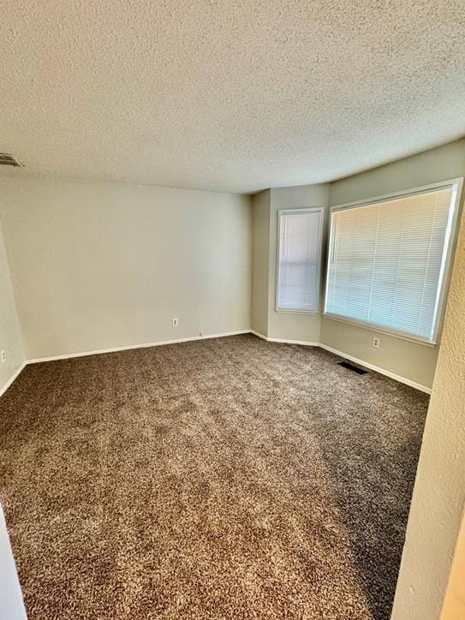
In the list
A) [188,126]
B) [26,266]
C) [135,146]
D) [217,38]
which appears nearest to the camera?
[217,38]

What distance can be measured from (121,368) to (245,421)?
6.02 ft

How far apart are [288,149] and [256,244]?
201cm

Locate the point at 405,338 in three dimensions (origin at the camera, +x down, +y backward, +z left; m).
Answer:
(0.31, -2.88, -1.85)

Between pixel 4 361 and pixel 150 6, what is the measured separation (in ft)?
11.0

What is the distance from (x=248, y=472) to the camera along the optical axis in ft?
5.69

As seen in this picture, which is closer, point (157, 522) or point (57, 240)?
point (157, 522)

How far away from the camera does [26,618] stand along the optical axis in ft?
2.45

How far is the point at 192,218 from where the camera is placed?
4151 mm

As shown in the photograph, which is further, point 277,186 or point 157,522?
point 277,186

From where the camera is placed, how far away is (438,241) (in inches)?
100

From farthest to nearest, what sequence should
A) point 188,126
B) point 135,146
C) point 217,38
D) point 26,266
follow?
1. point 26,266
2. point 135,146
3. point 188,126
4. point 217,38

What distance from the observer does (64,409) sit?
2463mm

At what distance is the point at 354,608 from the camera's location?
105 centimetres

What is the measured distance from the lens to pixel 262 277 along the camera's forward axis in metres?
4.41

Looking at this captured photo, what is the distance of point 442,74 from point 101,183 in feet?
11.7

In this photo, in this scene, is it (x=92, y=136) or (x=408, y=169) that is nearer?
(x=92, y=136)

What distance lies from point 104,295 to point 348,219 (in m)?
3.44

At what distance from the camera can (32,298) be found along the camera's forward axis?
3.45 m

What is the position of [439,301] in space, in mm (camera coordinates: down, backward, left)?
(-76, -2559, -1968)

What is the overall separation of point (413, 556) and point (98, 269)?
3.98 metres

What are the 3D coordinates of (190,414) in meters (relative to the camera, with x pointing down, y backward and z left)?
(0.92, -2.36, 0.37)

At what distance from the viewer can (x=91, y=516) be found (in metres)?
1.44
